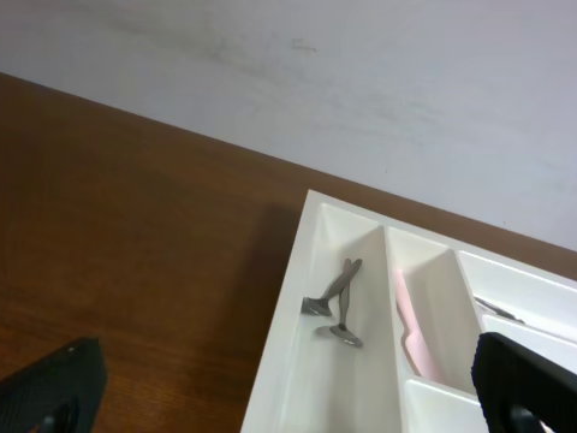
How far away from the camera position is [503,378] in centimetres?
8.3

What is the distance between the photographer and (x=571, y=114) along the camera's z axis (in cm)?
55.5

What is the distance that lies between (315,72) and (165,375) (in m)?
0.450

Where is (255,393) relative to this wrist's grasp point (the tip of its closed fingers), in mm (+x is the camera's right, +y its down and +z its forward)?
(-19, 67, 126)

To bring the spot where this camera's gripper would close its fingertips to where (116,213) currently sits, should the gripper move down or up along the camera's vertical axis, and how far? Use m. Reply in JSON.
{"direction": "up", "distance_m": 0.037}

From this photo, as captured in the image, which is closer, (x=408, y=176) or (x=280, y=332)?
(x=280, y=332)

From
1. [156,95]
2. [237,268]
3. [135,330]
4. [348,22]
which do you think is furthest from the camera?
[156,95]

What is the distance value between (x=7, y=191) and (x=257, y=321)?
27.2cm

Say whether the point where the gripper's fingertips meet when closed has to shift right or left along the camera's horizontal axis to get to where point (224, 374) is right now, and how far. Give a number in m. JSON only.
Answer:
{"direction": "left", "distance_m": 0.046}

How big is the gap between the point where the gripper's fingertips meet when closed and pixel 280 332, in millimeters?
175

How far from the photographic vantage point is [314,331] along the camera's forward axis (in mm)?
337

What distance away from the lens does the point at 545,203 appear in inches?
24.55

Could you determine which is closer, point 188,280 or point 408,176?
point 188,280

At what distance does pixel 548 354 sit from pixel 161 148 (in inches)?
19.85

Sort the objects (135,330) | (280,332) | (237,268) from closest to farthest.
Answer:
(280,332) → (135,330) → (237,268)

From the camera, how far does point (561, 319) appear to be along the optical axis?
1.482ft

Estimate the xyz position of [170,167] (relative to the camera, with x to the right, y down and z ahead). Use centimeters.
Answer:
(-15.1, -6.2, 50.0)

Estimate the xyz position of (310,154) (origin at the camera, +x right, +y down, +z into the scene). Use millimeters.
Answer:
(35, -98, 620)

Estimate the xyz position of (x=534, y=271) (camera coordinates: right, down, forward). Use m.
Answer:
(0.282, 0.063, 0.442)

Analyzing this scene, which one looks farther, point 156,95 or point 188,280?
point 156,95

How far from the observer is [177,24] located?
0.548m

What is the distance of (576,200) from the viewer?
615mm

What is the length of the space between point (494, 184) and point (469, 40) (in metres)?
0.226

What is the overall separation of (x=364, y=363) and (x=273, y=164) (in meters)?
0.360

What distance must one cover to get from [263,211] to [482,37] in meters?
0.376

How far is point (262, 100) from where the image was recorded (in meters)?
0.586

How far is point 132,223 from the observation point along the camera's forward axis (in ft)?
1.273
